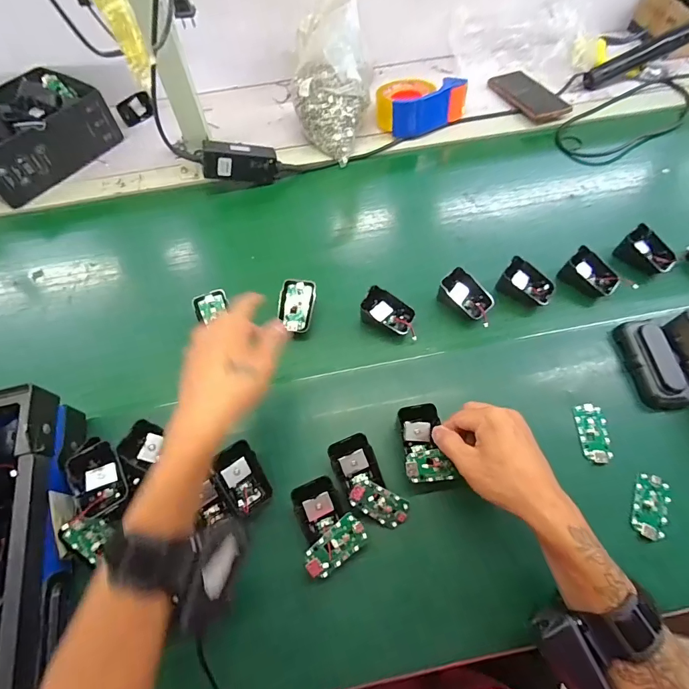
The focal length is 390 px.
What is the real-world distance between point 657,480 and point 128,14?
0.59 meters

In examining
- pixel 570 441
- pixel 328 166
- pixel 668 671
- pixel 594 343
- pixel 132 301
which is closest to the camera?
pixel 668 671

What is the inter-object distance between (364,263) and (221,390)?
513mm

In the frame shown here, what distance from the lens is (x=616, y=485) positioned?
0.42 meters

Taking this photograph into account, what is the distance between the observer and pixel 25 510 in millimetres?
338

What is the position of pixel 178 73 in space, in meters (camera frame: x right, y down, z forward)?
(-0.235, -0.382, 0.529)

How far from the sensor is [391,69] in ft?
2.72

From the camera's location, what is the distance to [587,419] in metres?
0.45

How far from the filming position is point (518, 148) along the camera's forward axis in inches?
28.94

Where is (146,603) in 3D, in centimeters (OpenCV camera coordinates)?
(-13.2, 17.1, 25.5)

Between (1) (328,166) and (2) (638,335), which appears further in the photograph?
(1) (328,166)

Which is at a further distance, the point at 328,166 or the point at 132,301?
the point at 328,166

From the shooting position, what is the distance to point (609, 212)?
0.60 m

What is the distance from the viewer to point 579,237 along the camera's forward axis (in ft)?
1.91

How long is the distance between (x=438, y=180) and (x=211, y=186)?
0.44 meters

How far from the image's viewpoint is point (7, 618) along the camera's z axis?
30.1 cm

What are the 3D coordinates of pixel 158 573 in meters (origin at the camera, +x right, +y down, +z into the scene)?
(-0.124, 0.152, 0.256)

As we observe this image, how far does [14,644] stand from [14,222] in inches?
28.76

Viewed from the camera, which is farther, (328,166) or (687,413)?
(328,166)

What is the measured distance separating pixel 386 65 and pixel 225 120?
378mm

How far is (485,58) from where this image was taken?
2.552ft

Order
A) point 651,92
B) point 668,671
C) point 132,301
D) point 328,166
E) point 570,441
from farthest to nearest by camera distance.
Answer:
point 651,92, point 328,166, point 132,301, point 570,441, point 668,671

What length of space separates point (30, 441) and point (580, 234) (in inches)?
28.78
